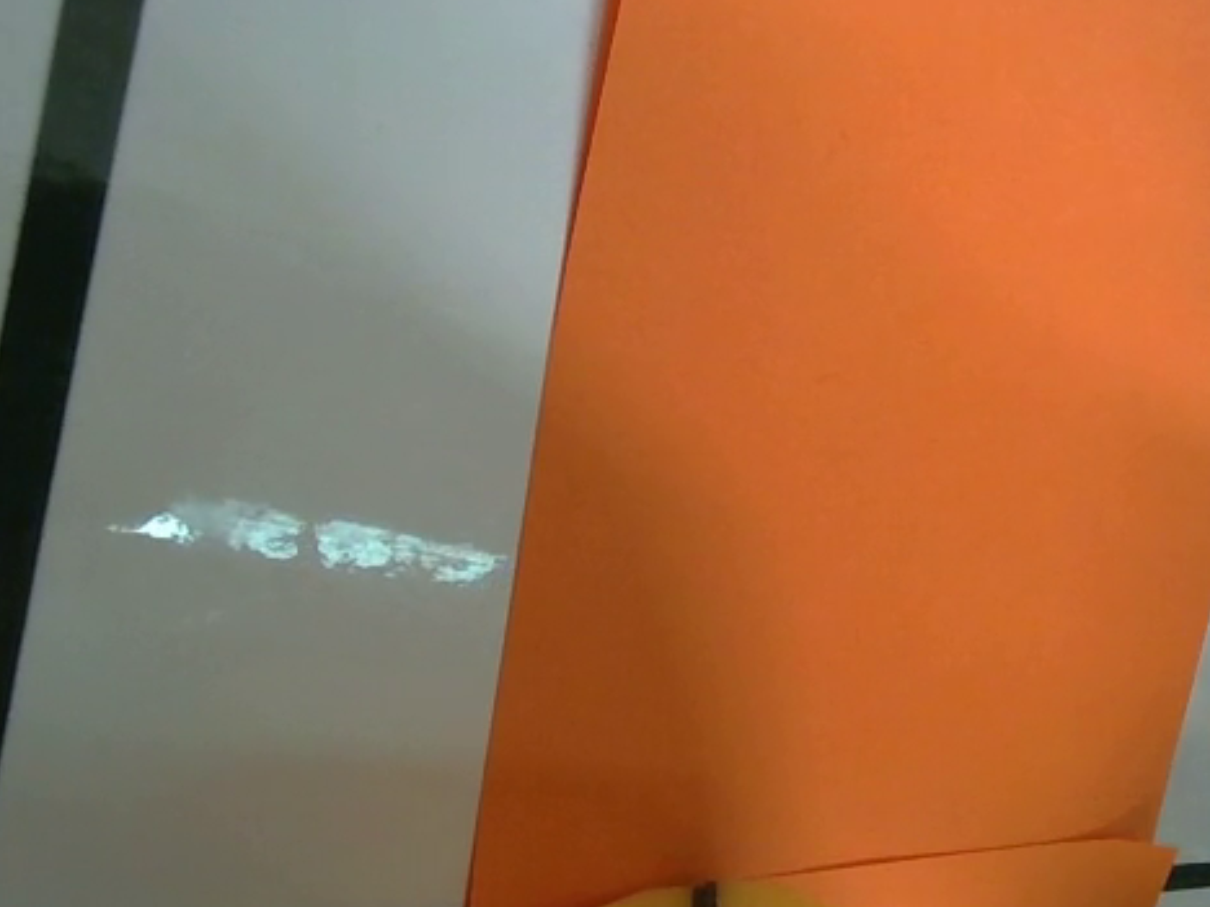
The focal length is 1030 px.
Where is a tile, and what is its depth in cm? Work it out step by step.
Pixel: (262, 649)
Endpoints: (74, 398), (526, 469)
Apparent size = sqrt((526 - 74)^2 + (469 - 398)^2) = 458 px
Actual size ≈ 3.0 cm
Distance = focal length * actual size / apparent size = 1030 * 3.0 / 458 = 6.7 cm
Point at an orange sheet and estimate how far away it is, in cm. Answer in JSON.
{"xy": [944, 210], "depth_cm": 9.8}
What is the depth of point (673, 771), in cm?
9.1
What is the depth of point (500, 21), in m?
0.07
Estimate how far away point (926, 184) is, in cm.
9.6
